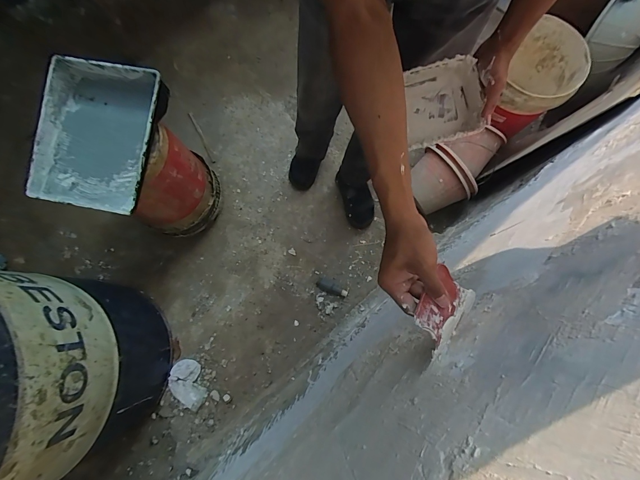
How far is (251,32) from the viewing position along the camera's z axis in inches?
60.32

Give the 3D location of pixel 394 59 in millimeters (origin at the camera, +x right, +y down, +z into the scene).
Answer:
(87, -209, 361)

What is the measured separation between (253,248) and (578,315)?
1.105 metres

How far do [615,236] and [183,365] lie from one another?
4.125 ft

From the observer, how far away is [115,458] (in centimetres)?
112.9

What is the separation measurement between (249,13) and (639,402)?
6.248 ft

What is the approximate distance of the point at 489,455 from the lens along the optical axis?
8.47 inches

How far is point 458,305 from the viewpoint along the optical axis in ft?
1.275

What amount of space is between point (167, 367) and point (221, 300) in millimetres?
299

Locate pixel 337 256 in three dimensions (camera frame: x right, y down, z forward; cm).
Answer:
(7.2, 6.6, 124.9)

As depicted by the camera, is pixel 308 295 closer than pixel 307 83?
No

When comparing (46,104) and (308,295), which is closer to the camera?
(46,104)

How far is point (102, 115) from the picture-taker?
85.1 cm

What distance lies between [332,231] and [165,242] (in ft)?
2.321

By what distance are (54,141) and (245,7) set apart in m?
1.206

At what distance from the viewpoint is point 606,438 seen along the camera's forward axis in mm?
167

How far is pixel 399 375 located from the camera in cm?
43.6

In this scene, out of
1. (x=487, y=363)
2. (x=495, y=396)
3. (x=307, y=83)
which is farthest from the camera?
(x=307, y=83)

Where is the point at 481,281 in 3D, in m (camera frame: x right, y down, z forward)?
(0.262, 0.067, 0.503)

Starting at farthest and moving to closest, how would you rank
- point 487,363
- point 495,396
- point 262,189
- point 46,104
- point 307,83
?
point 262,189, point 46,104, point 307,83, point 487,363, point 495,396

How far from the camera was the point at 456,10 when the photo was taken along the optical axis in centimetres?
50.6

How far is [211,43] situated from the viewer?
4.977 feet
